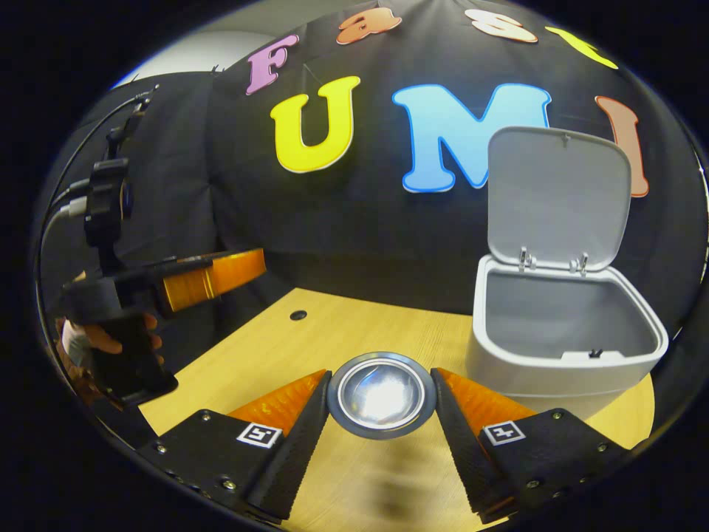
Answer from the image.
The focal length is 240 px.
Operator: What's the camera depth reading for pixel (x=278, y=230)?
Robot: 72.8 cm
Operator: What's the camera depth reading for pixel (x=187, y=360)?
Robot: 71.9 cm
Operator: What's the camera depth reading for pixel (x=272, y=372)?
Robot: 47.6 cm
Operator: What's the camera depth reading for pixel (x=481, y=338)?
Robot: 15.3 cm
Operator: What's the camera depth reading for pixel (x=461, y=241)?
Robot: 48.8 cm
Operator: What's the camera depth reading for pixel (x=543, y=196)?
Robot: 20.2 cm
